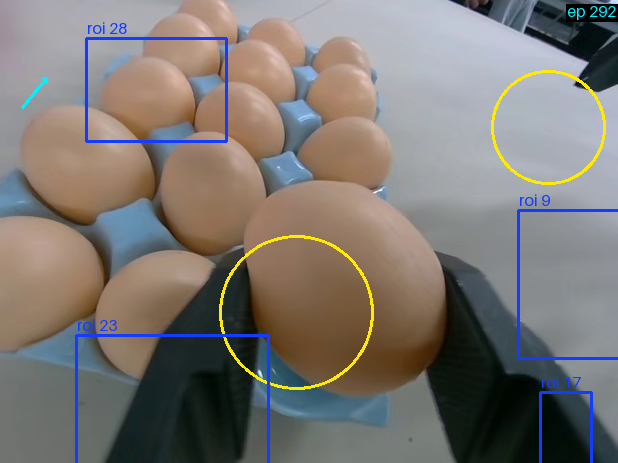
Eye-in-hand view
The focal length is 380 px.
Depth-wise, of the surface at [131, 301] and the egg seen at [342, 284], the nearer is the egg seen at [342, 284].
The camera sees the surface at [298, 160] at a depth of 173 millimetres.
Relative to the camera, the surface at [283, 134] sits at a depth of 176 millimetres.
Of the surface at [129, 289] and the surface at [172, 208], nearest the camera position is the surface at [129, 289].
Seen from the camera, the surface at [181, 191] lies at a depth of 132 millimetres.
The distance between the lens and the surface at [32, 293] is 103 millimetres.
